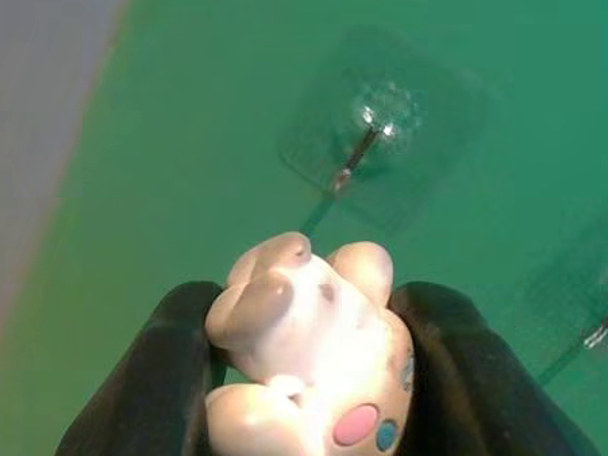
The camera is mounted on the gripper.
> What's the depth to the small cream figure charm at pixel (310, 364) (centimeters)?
7.5 cm
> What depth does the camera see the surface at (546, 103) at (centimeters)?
17.2 cm
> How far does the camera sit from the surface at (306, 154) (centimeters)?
19.3 cm
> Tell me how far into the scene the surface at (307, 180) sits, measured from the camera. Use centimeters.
19.7 cm
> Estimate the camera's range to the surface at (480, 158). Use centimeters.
18.2 cm
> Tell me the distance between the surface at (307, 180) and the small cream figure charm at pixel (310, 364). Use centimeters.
12.6 cm
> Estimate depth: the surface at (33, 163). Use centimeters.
22.5 cm
